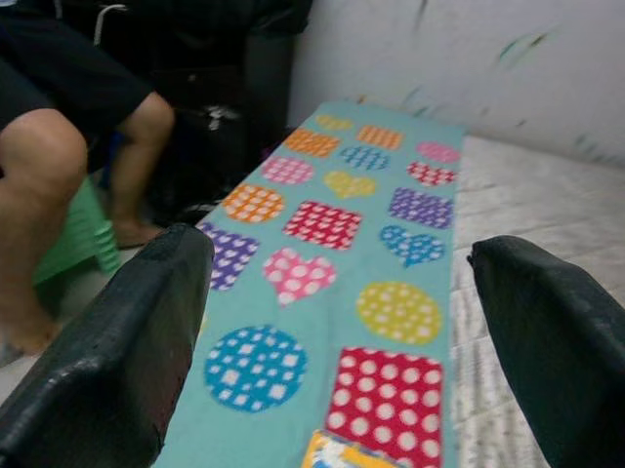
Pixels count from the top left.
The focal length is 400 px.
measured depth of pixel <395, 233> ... 31.6 inches
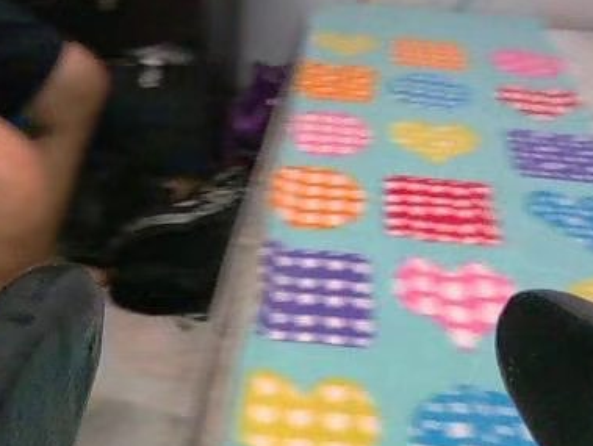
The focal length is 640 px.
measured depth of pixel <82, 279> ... 3.6 inches
